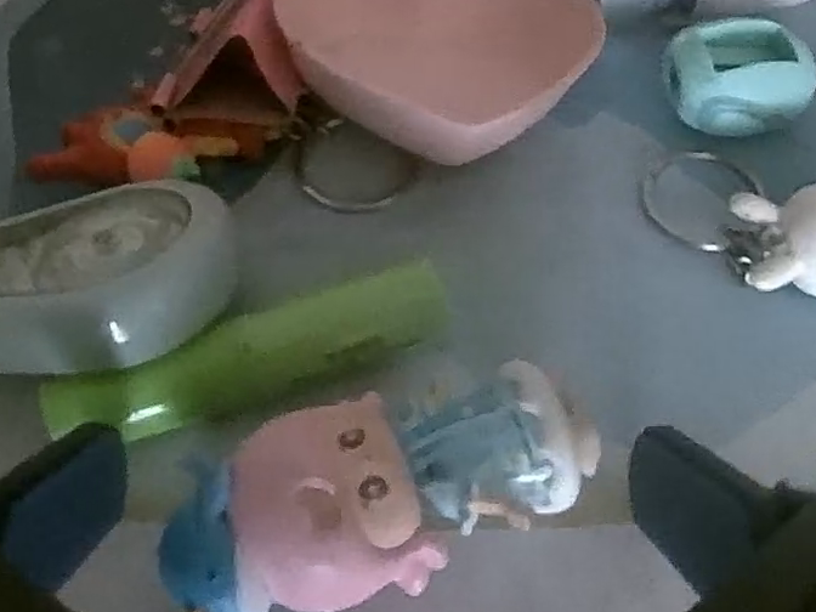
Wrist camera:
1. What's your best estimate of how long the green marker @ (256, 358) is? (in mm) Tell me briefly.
78 millimetres or so.
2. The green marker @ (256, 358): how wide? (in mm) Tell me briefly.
Somewhere near 17 millimetres.
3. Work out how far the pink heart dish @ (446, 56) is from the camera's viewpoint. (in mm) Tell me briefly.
The camera is 188 millimetres from the pink heart dish @ (446, 56).
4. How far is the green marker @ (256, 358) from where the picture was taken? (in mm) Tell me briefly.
Roughly 162 millimetres.
